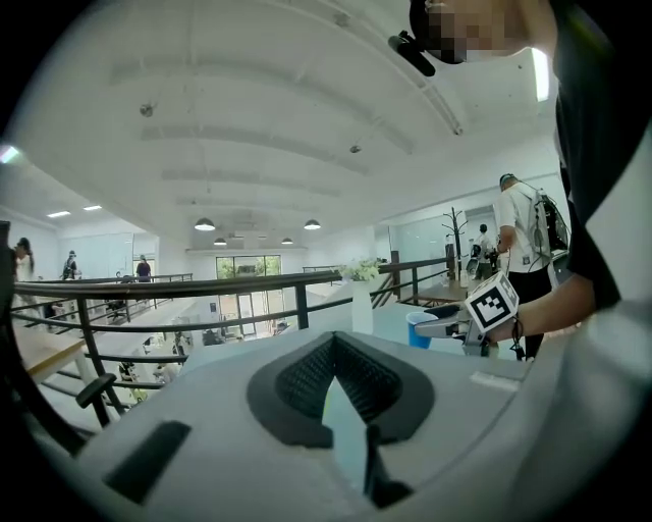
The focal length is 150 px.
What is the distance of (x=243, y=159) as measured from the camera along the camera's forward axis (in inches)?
125.47

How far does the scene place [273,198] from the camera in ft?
16.889

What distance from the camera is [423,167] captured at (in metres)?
2.930

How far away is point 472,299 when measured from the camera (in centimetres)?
20.4

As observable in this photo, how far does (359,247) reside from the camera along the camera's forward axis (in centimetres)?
503.3

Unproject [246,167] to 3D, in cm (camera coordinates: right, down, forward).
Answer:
(-231.3, -244.6, 349.9)

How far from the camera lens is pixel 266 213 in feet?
19.390

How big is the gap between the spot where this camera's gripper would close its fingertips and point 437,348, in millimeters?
557

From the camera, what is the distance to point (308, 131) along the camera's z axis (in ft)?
8.751

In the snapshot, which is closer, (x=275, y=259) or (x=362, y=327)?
(x=362, y=327)

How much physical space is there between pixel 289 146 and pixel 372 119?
187.2 cm

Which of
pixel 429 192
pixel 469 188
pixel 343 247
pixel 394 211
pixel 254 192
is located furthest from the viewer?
pixel 343 247

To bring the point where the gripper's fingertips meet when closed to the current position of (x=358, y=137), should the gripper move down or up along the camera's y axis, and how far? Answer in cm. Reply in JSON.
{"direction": "up", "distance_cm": 274.1}

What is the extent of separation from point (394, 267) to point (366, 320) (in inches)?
37.65

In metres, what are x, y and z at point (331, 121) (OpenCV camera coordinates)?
(-0.003, -2.686, 2.448)

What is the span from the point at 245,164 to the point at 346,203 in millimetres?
3482

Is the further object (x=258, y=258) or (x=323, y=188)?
(x=258, y=258)

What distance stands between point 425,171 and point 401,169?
67.2cm

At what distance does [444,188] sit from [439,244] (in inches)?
92.32

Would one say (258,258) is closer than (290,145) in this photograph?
No

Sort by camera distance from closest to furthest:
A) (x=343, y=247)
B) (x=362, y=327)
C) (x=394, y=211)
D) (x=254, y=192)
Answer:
(x=362, y=327), (x=394, y=211), (x=254, y=192), (x=343, y=247)

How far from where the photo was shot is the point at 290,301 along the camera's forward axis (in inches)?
283.97

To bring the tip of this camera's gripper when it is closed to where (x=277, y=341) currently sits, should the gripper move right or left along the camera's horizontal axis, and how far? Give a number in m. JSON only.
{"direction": "left", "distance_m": 0.245}

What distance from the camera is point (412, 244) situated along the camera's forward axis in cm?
522.2

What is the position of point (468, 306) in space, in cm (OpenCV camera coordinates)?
(23.2, 8.2, 20.5)

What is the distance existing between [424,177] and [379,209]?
149.5 cm

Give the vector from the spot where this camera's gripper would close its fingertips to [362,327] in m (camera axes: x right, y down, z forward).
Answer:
(0.123, 0.248, 0.515)
